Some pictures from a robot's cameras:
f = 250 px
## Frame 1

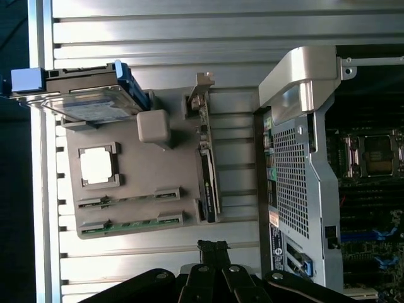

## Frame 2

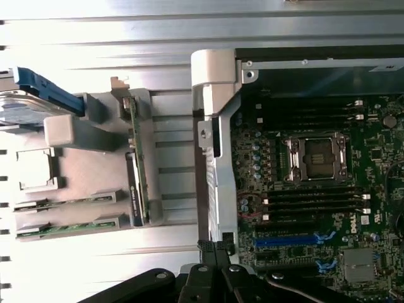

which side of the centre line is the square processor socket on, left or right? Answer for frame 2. right
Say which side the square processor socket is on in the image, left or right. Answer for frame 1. left
